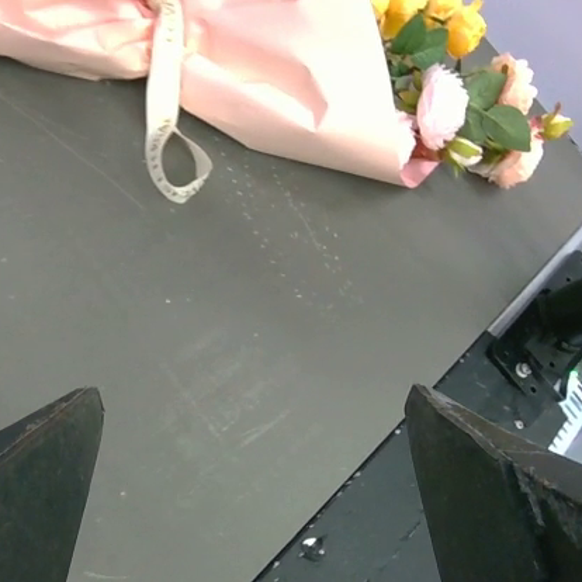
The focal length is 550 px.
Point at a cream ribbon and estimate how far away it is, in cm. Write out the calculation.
Pixel: (166, 55)
Edge pixels: (153, 31), (186, 201)
Size in pixels = √((186 − 153)² + (201 − 31)²) = 173 px
Physical size ≈ 13.1 cm
Distance from the camera = focal length × physical size ÷ size in pixels = 550 × 13.1 ÷ 173 = 41.6 cm
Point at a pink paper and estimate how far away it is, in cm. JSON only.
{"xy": [286, 69], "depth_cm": 42.1}
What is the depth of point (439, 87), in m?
0.46
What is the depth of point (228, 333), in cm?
42.5
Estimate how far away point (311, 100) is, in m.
0.43
